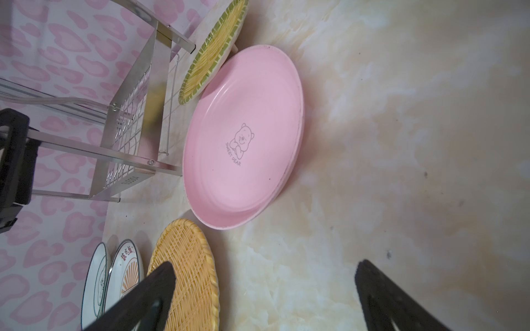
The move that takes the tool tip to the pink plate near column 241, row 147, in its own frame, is 28 millimeters left, 3 millimeters up and 156 millimeters forward.
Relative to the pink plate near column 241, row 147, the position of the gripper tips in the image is lower.
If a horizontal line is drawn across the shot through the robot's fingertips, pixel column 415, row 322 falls below it.
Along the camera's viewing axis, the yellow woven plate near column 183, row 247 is 260 millimeters out.
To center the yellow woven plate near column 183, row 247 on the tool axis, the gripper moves 114 millimeters left and 124 millimeters down.
